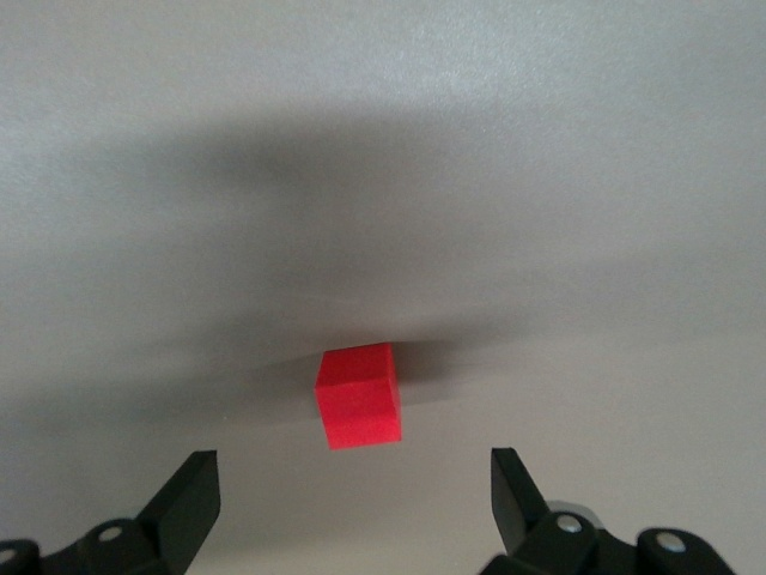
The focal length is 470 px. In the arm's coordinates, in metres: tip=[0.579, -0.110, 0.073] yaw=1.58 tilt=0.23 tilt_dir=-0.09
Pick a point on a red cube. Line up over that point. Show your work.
Red cube: pixel (359, 397)
Where the gripper would land: (363, 384)
Offset right in the picture ≈ -0.002 m
Offset up in the picture ≈ -0.006 m
Picture right, in the arm's axes = (cos(yaw), sin(yaw)) = (cos(1.58), sin(1.58)) = (-0.009, 1.000)
Picture up, in the arm's axes = (-sin(yaw), cos(yaw)) = (-1.000, -0.009)
Move = offset right × picture right + offset up × picture up = -0.002 × (-0.009, 1.000) + (-0.006) × (-1.000, -0.009) = (0.006, -0.002) m
Target = tip + move = (0.579, -0.110) + (0.006, -0.002) = (0.585, -0.112) m
Distance to move = √(0.006² + (-0.002)²) = 0.006 m
Lined up before moving (within 0.02 m)? 0.006 < 0.02, so yes
